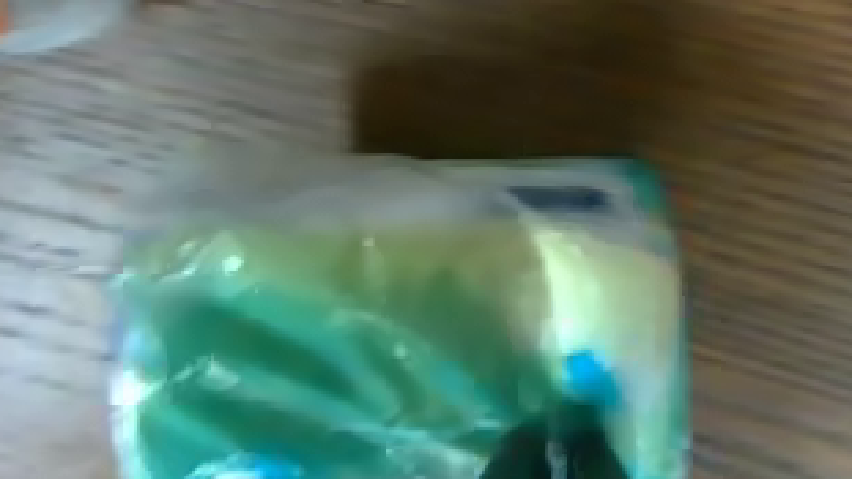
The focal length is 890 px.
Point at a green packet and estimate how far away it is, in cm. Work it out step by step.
Location: (376, 305)
Edge pixels: (112, 411), (685, 389)
Size in the image = √((685 − 112)² + (411 − 389)²) = 573 px
Actual size ≈ 6.1 cm
Distance = focal length × actual size ÷ size in the image = 890 × 6.1 ÷ 573 = 9.5 cm
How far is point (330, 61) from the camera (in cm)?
10.5
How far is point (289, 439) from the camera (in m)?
0.090
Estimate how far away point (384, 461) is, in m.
0.089
